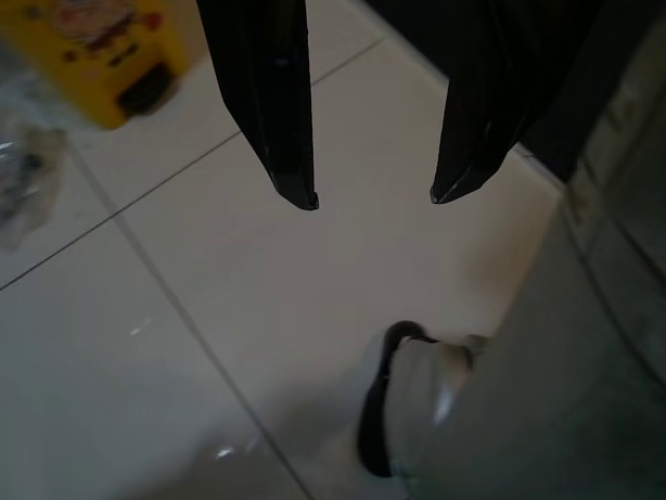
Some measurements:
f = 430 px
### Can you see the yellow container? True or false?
True.

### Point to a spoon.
I can't tell, because I don't see any spoon.

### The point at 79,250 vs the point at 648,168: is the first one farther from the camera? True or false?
True.

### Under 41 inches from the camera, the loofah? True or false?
There isn't a loofah in this view.

